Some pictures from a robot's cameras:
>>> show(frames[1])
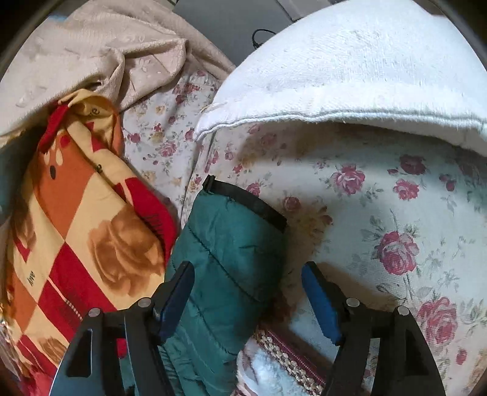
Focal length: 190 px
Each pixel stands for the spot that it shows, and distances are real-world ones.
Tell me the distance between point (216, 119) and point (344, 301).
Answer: 14.5 cm
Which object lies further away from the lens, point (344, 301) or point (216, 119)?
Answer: point (216, 119)
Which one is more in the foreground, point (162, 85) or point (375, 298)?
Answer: point (375, 298)
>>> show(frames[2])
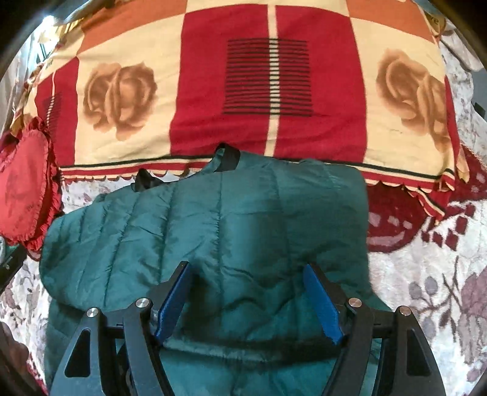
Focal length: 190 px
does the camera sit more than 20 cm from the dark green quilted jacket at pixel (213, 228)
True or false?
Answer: false
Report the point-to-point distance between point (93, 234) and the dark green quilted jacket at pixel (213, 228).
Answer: 15.1 cm
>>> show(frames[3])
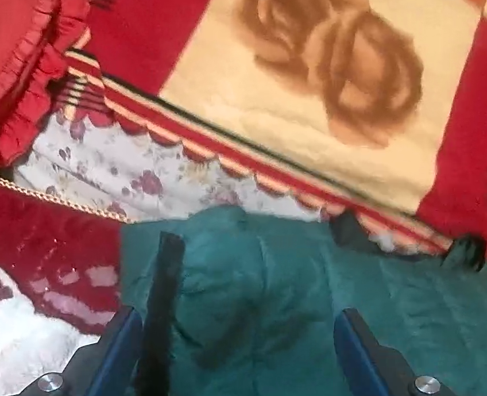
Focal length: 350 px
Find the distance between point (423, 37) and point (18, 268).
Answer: 45.5 cm
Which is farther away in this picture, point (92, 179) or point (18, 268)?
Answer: point (92, 179)
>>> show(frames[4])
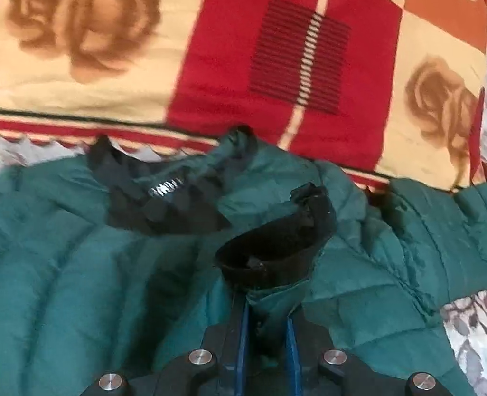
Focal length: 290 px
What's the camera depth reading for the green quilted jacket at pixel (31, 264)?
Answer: 18.6 cm
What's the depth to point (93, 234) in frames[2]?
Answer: 16.5 cm
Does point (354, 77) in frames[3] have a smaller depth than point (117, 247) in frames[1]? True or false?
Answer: false
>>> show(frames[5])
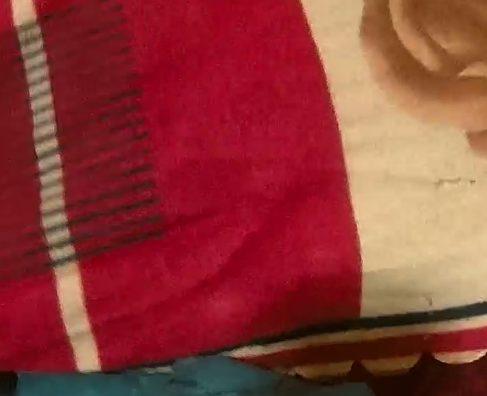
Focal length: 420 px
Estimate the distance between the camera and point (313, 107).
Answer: 19.6 cm
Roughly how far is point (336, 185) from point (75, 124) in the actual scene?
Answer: 12.5 cm
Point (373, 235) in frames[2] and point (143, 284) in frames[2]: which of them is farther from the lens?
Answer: point (373, 235) in frames[2]
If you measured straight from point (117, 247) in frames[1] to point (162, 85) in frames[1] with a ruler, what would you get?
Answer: 32.8 cm
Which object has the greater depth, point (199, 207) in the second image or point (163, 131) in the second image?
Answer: point (163, 131) in the second image
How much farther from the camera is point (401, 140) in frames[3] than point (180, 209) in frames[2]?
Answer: 15.0 cm
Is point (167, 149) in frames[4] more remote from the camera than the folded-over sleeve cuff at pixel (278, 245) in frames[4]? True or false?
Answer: true
